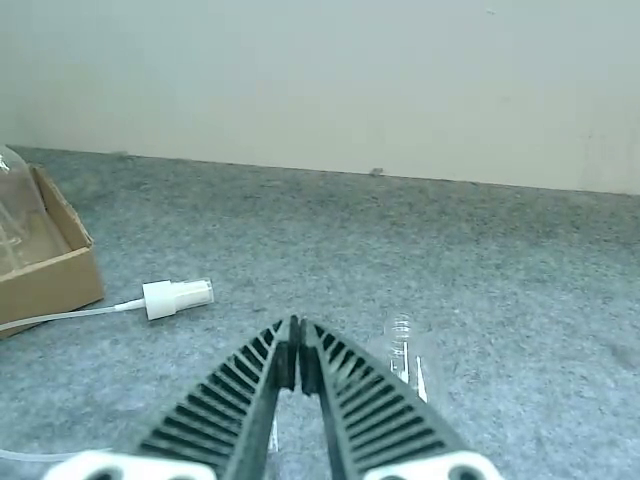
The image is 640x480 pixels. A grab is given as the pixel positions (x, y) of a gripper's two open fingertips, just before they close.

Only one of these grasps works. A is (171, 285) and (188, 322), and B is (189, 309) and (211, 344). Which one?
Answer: A

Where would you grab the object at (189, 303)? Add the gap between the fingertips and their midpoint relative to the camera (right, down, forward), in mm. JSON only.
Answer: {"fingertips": [[173, 278], [195, 328]], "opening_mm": 52, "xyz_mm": [-95, 40, 290]}

